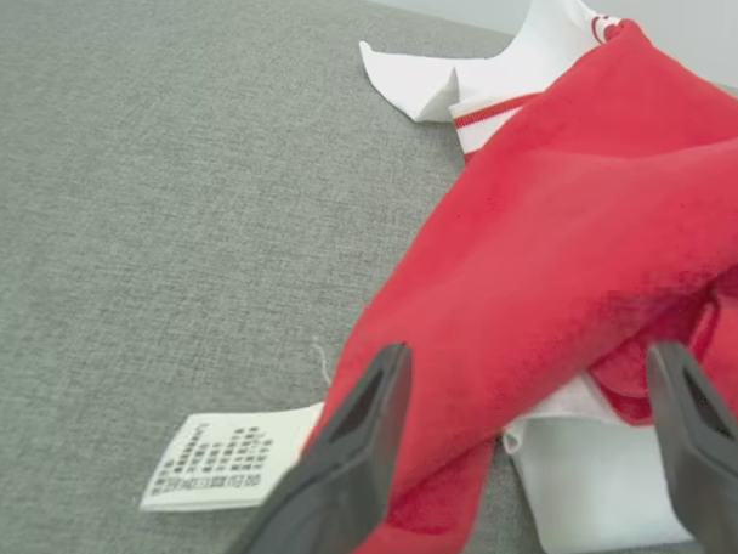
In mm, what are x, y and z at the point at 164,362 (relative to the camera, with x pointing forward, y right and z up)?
(157, -49, -21)

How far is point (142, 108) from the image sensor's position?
239mm

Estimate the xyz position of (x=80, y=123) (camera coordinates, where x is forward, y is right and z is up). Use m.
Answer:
(0.230, -0.094, 0.051)

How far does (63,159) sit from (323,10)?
0.584ft

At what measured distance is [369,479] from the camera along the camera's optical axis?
0.083 m

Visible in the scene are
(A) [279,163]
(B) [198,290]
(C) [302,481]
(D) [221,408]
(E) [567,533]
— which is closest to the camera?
(C) [302,481]

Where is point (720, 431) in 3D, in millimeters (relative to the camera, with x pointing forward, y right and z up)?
(72, 49, -21)

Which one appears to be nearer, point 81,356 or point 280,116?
point 81,356

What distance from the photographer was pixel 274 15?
32.3 cm

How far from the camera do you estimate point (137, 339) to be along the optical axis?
16.3cm

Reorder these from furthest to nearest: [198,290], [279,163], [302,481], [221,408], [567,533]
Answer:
1. [279,163]
2. [198,290]
3. [221,408]
4. [567,533]
5. [302,481]

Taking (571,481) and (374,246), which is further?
(374,246)

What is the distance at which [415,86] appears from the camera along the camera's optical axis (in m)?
0.261

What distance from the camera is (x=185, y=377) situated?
0.507ft

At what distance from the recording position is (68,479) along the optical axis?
137mm

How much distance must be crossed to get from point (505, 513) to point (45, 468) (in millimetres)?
100

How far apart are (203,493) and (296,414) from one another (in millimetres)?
26

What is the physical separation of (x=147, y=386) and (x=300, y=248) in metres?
0.058

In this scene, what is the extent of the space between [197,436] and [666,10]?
0.518 m

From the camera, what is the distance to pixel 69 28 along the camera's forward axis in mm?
290

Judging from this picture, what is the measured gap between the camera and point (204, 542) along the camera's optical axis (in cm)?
12.7

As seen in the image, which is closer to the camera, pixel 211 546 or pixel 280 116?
pixel 211 546
